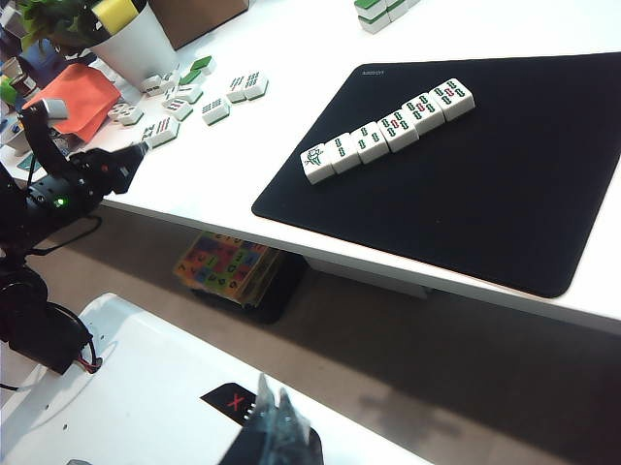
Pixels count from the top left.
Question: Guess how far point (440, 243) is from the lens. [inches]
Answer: Approximately 15.7 in.

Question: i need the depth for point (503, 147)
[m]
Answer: Depth: 0.433 m.

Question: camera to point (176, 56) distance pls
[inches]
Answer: About 39.0 in from the camera.

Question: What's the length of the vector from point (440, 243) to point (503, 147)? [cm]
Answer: Just about 12.2 cm.

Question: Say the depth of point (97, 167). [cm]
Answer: Roughly 49.8 cm from the viewpoint.

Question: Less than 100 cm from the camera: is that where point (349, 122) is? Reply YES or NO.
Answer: YES

